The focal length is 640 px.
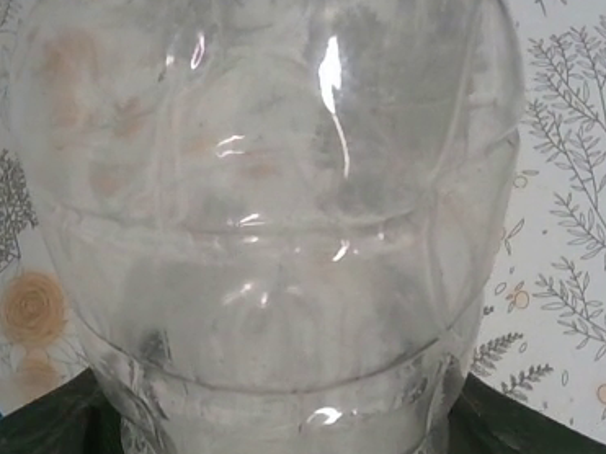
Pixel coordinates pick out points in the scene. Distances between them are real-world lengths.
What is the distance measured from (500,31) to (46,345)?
11.13 inches

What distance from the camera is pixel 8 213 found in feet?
1.14

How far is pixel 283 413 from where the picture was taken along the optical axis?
7.8cm

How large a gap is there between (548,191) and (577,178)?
1.5cm

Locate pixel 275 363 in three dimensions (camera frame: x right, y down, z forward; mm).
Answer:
(-4, 17, 79)

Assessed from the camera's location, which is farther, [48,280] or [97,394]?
[48,280]

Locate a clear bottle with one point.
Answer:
(268,201)

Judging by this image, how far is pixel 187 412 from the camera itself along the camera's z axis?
0.259ft

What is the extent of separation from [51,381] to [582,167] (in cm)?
28.9

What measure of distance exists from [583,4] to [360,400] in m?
0.30

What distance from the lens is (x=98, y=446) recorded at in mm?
92

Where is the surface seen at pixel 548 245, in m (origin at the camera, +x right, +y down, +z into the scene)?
(0.115, 0.009, 0.306)

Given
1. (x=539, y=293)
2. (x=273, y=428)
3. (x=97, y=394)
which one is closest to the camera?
(x=273, y=428)

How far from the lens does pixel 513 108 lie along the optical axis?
31.6 cm

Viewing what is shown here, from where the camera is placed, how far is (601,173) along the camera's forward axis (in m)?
0.31

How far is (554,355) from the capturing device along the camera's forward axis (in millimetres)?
299

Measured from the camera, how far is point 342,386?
81 mm

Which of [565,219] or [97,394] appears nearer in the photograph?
[97,394]
